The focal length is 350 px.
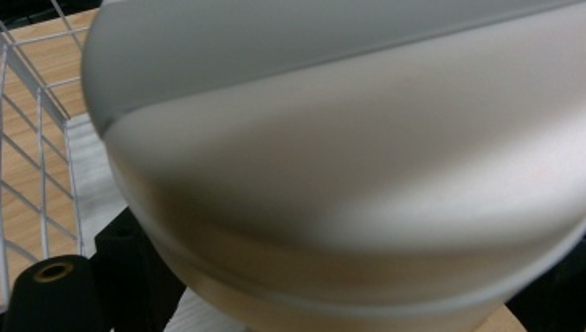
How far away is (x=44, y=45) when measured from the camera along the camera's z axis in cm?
27.1

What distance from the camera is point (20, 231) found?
0.18 metres

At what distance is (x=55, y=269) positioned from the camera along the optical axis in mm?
66

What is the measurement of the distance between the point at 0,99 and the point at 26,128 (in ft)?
0.29

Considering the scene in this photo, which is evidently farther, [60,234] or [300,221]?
[60,234]

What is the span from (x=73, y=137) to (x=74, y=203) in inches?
1.77

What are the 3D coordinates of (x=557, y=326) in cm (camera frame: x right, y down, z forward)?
(5.4, 3.3, 7.0)

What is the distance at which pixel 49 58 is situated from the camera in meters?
0.26

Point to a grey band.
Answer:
(329, 28)

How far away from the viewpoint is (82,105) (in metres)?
0.23

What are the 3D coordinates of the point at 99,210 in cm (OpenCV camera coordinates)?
(-9.2, 2.1, 16.6)

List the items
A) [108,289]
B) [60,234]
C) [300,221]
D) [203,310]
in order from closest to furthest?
[300,221] < [108,289] < [203,310] < [60,234]

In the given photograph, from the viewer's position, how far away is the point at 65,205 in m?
0.19

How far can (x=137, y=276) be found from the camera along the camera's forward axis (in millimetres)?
71

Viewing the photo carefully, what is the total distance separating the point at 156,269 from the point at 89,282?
16 mm

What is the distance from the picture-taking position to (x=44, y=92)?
0.20 meters

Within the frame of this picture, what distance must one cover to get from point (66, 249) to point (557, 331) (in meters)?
0.19

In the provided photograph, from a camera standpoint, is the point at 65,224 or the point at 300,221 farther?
the point at 65,224
